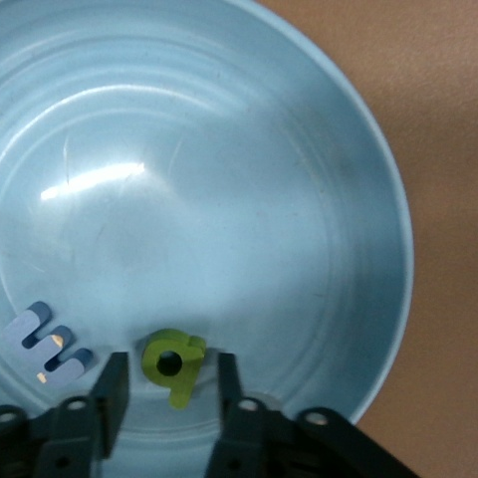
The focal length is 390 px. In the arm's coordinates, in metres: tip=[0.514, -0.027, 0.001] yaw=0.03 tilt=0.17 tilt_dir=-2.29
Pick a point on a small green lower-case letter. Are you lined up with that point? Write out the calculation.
Small green lower-case letter: pixel (173, 353)
Spot straight below the gripper: (171, 389)
Gap right in the picture ≈ 0.002 m
Gap up in the picture ≈ 0.017 m
Picture right, in the arm's axes = (cos(yaw), sin(yaw)) = (cos(0.03), sin(0.03)) = (1.000, 0.030)
Picture up, in the arm's axes = (-sin(yaw), cos(yaw)) = (-0.030, 1.000)
Move = gap right × picture right + gap up × picture up = 0.002 × (1.000, 0.030) + 0.017 × (-0.030, 1.000) = (0.001, 0.017) m
Target = tip + move = (0.514, -0.027) + (0.001, 0.017) = (0.515, -0.010) m
Distance to move = √(0.001² + 0.017²) = 0.017 m
Lined up (within 0.02 m)? 0.017 < 0.02, so yes
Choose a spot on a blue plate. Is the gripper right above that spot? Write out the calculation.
Blue plate: pixel (146, 166)
Spot straight below the gripper: (171, 389)
Gap right in the picture ≈ -0.007 m
Gap up in the picture ≈ 0.092 m
Picture right, in the arm's axes = (cos(yaw), sin(yaw)) = (cos(0.03), sin(0.03)) = (1.000, 0.030)
Picture up, in the arm's axes = (-sin(yaw), cos(yaw)) = (-0.030, 1.000)
Move = gap right × picture right + gap up × picture up = -0.007 × (1.000, 0.030) + 0.092 × (-0.030, 1.000) = (-0.010, 0.092) m
Target = tip + move = (0.514, -0.027) + (-0.010, 0.092) = (0.504, 0.065) m
Distance to move = √((-0.010)² + 0.092²) = 0.093 m
Lined up (within 0.02 m)? 0.093 ≥ 0.02, so no
